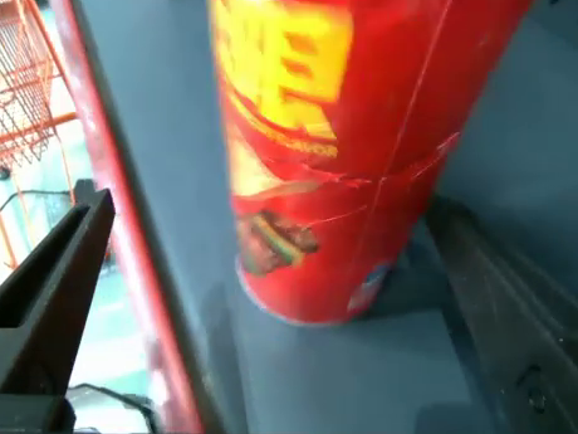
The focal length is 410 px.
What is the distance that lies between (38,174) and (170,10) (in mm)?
1181

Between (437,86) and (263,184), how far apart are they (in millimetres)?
47

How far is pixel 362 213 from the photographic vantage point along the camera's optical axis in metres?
0.105

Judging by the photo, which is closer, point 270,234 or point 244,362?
point 270,234

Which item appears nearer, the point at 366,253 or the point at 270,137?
the point at 270,137

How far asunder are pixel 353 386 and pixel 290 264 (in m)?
0.067

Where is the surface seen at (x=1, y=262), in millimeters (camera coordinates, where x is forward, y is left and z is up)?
(1056, 802, -127)

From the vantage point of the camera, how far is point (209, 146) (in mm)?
235

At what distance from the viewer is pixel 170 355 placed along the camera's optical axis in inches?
6.60

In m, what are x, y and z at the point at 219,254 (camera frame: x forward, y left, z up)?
(0.197, 0.034, -0.018)

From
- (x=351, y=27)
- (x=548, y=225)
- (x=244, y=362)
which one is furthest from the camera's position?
(x=548, y=225)

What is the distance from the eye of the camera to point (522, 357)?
86 mm

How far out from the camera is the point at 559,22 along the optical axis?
0.976ft

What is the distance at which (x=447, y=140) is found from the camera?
9.3cm

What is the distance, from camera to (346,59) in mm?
70

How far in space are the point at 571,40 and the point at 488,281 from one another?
0.279 metres

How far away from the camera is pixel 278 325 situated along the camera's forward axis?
0.179 metres

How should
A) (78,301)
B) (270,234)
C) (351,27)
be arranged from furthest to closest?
(270,234) > (78,301) > (351,27)

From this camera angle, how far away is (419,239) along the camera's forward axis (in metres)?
0.204

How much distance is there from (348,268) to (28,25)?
0.922 metres

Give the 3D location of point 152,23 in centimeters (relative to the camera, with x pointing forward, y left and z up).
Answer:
(29.2, 10.1, 14.3)

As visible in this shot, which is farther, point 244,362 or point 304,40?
point 244,362

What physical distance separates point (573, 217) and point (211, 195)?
184 mm
